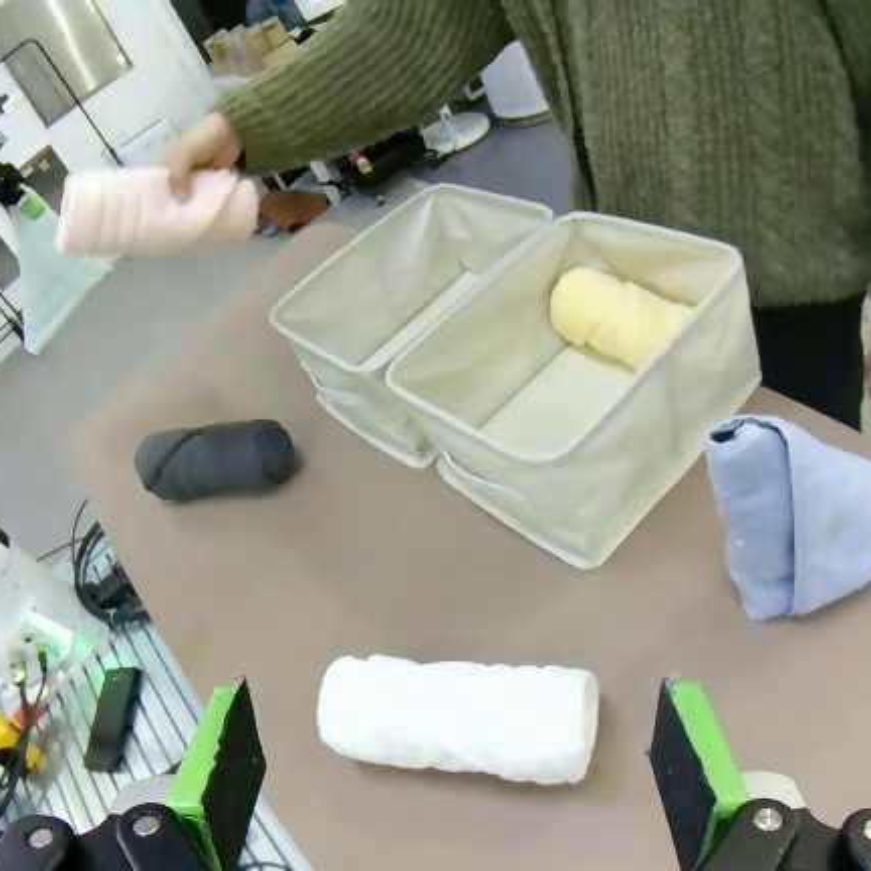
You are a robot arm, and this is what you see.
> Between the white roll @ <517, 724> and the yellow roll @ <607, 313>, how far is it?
40.7 cm
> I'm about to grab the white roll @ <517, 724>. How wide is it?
8.2 cm
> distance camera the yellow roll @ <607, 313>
68.2 cm
